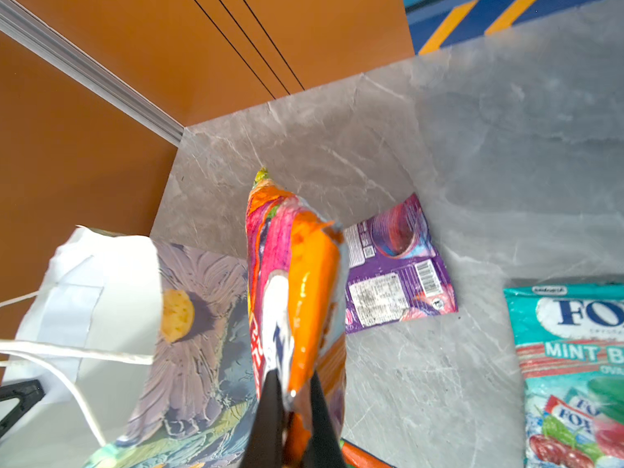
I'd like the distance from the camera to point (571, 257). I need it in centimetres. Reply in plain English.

Measured from the camera, point (571, 257) is 28.2 cm away.

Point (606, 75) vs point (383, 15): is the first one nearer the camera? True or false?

True

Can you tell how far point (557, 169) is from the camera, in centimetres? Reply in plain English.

Relative to the camera, point (557, 169) sits at a depth of 30.7 cm.

